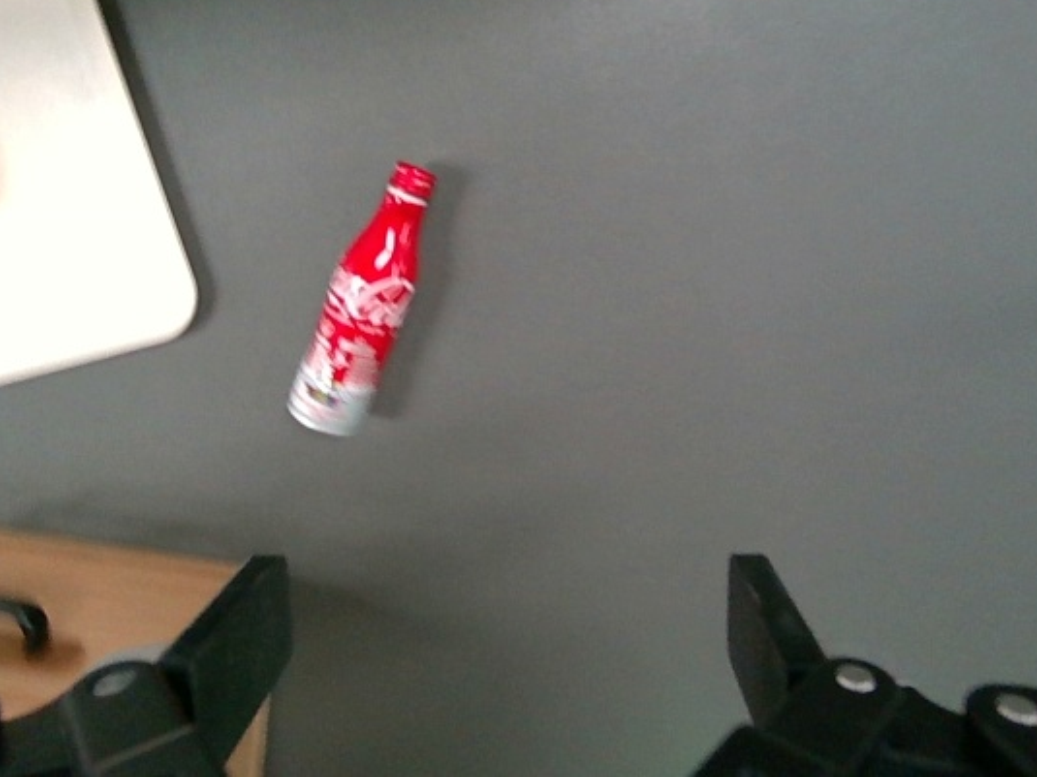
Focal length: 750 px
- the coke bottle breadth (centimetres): 5.1
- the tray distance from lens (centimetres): 51.6
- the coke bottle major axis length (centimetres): 18.7
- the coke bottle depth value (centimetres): 47.8
